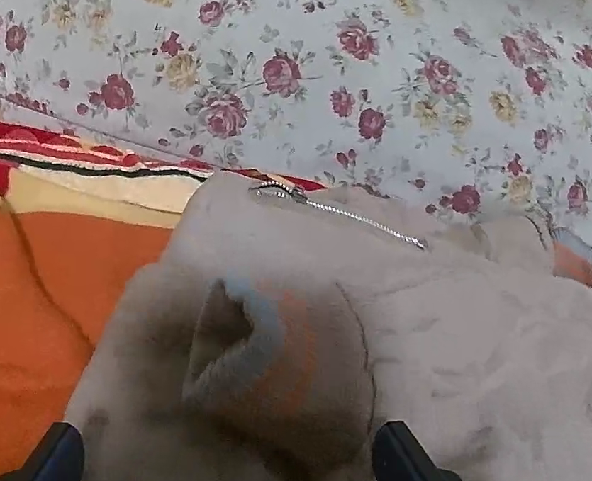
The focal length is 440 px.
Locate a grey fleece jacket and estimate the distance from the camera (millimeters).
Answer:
(498, 358), 162 millimeters

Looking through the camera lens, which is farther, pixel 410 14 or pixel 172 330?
pixel 410 14

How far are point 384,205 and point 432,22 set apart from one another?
153 millimetres

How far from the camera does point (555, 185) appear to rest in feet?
1.019

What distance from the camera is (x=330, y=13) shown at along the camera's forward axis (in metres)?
0.272

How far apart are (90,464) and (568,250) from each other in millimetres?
349

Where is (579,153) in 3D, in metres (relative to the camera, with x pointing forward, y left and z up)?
(0.310, -0.242, 0.083)

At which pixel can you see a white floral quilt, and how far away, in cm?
(250, 25), 26.6 cm

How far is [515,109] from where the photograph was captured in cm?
29.7

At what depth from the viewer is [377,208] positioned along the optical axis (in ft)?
0.813

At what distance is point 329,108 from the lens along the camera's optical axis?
284 millimetres

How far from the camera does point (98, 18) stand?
252 millimetres

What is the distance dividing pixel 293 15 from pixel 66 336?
241 mm

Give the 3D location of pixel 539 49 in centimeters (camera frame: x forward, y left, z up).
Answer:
(30.4, -21.0, 16.8)

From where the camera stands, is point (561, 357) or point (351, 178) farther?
point (351, 178)

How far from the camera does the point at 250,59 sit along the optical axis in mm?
270

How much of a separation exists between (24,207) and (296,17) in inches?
8.35

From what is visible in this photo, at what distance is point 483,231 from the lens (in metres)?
0.284

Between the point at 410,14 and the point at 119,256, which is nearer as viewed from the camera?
the point at 119,256

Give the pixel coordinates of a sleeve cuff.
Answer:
(250, 336)
